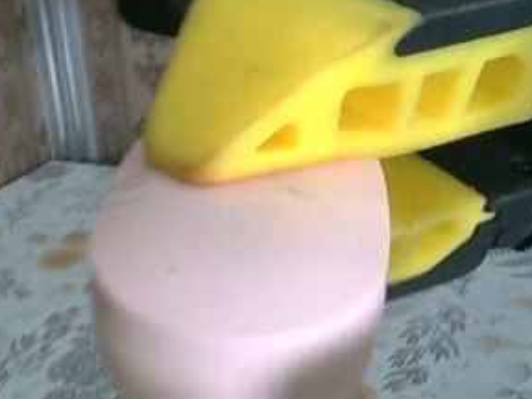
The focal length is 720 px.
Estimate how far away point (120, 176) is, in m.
0.107
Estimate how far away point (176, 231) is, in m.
0.094
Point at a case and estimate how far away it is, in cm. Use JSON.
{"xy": [239, 294], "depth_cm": 8.5}
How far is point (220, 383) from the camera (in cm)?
8.4
